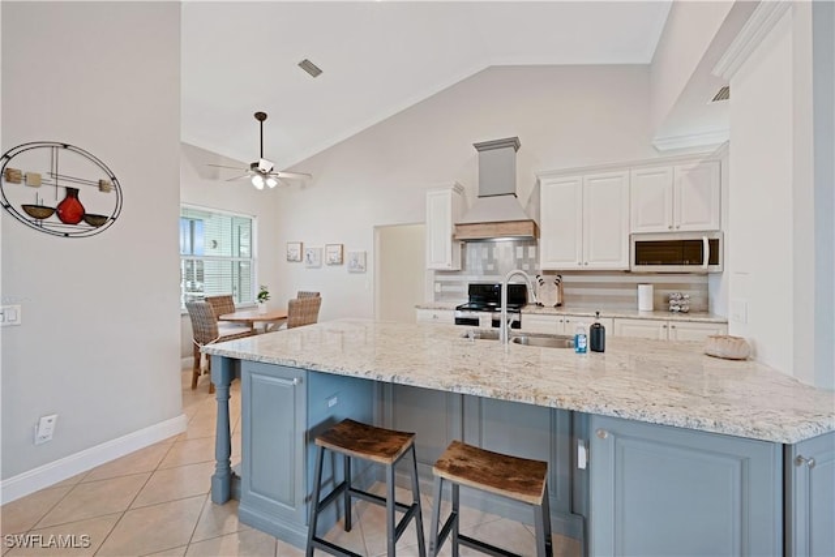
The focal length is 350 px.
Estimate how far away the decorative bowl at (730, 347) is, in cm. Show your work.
Endpoints: (704, 344), (751, 350)
Real size ≈ 21.4 cm
Size in the image = √((751 - 704)² + (350 - 344)²) = 47 px
Depth = focal length × real size / size in the image = 350 × 21.4 / 47 = 159.4 cm
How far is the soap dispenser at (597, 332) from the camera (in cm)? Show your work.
Endpoints: (597, 311), (597, 353)
Real size ≈ 21.3 cm
Size in the image = 353 - 311 = 42 px
Depth = focal length × real size / size in the image = 350 × 21.3 / 42 = 177.5 cm
